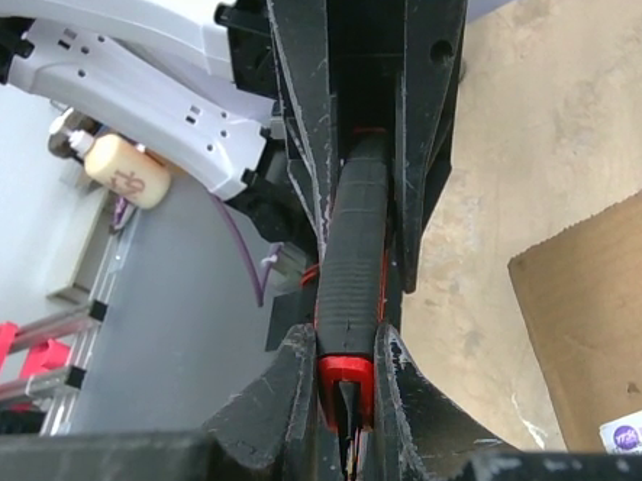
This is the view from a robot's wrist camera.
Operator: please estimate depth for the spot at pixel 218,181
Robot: Approx. 504 millimetres
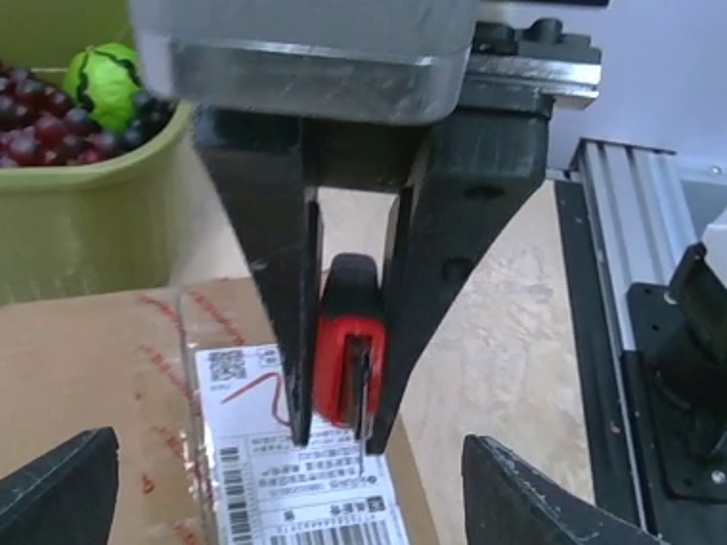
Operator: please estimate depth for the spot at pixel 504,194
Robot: Approx. 150 millimetres
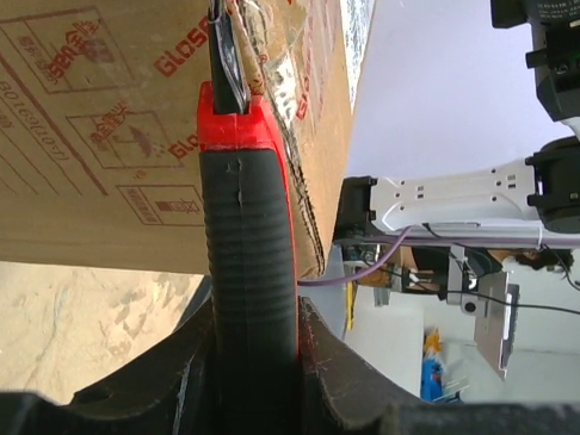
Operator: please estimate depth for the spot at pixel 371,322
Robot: Approx. 3200 millimetres
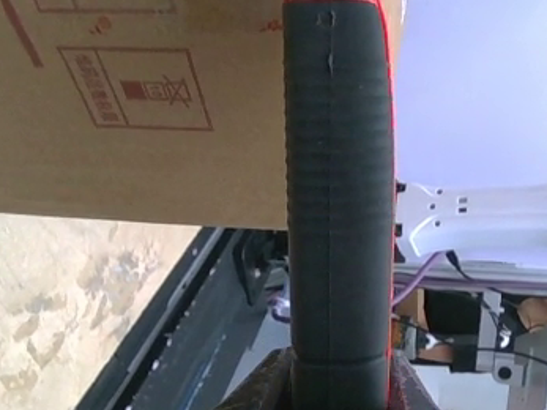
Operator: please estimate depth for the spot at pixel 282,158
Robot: Approx. 154 millimetres
